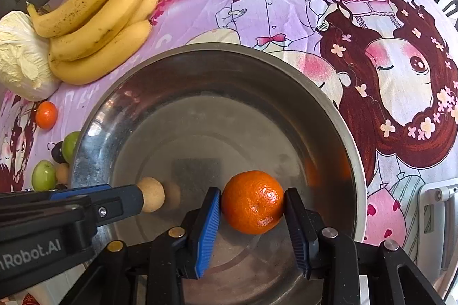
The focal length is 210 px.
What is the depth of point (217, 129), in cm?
16.5
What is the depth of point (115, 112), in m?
0.16
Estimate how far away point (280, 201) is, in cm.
11.1
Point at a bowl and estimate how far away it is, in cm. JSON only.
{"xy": [201, 114], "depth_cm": 17.0}
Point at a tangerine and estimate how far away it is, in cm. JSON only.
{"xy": [253, 198], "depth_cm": 10.8}
